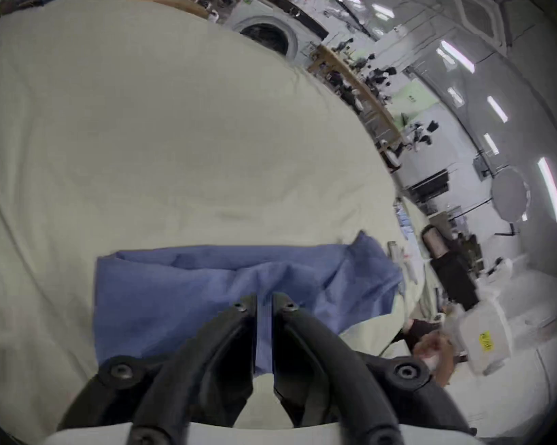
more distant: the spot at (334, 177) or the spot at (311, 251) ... the spot at (334, 177)
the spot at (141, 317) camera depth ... 5 inches
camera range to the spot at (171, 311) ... 5 inches
